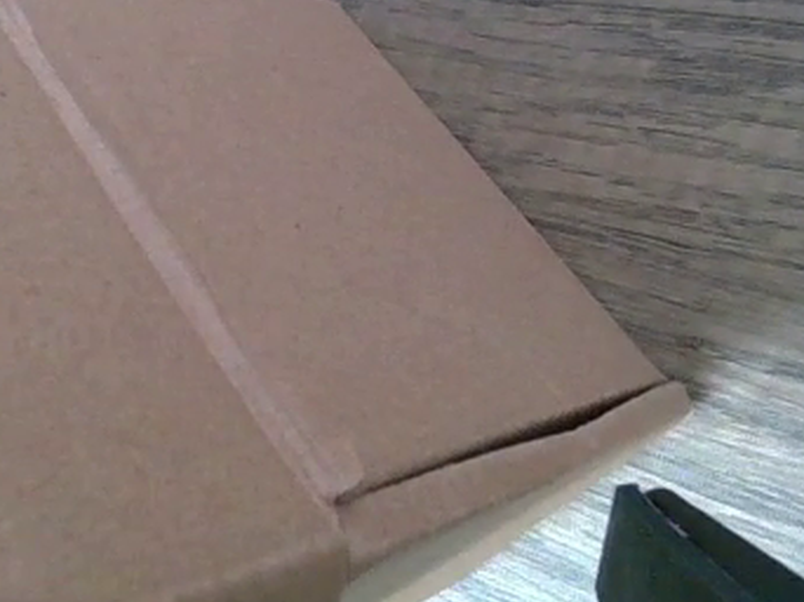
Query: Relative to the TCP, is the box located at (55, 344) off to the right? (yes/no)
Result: no
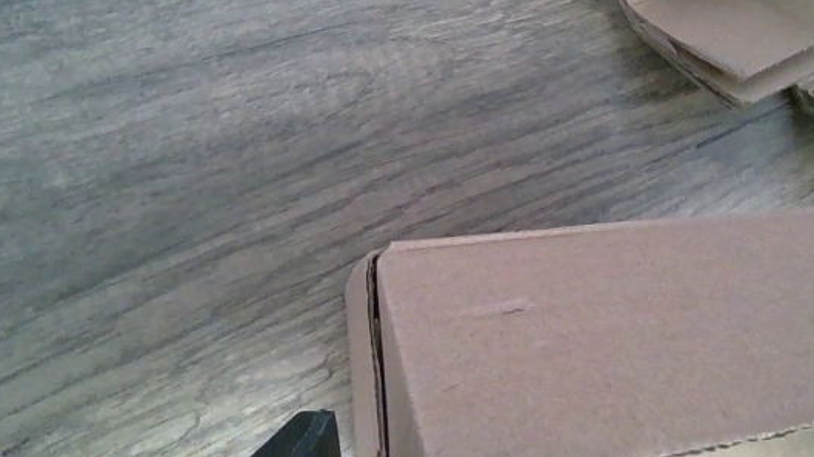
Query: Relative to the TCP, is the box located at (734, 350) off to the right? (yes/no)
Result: yes
